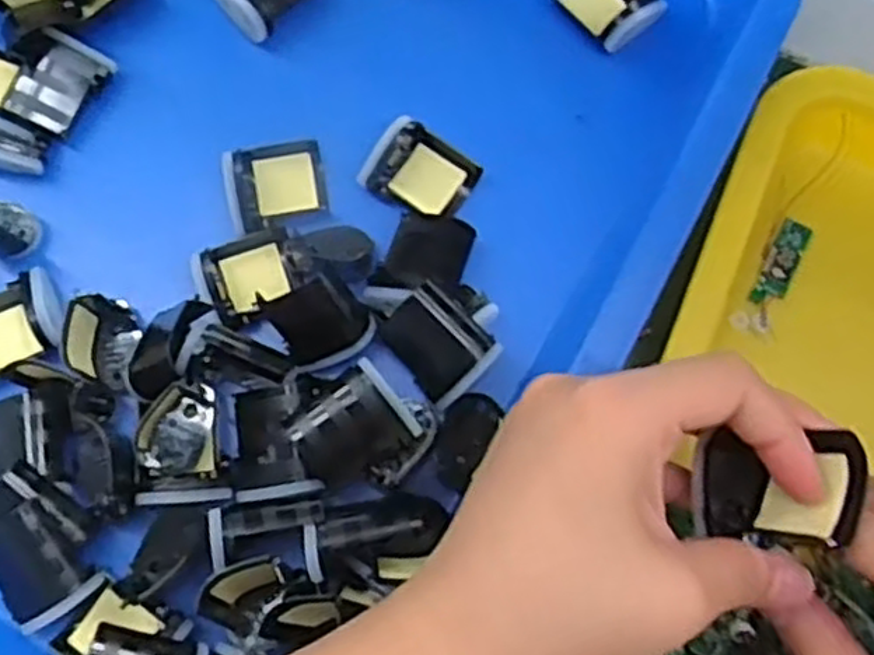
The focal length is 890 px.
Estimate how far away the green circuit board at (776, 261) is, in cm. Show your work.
Endpoints: (797, 220), (758, 305)
Physical size ≈ 3.9 cm
Size in pixels = sqrt((797 - 758)^2 + (305 - 220)^2) = 94 px
Distance = focal length * physical size / size in pixels = 890 * 3.9 / 94 = 36.9 cm
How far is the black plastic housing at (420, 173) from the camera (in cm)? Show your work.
Endpoints: (375, 144), (463, 204)
Physical size ≈ 4.5 cm
Size in pixels = sqrt((463 - 375)^2 + (204 - 144)^2) = 107 px
Distance = focal length * physical size / size in pixels = 890 * 4.5 / 107 = 37.4 cm
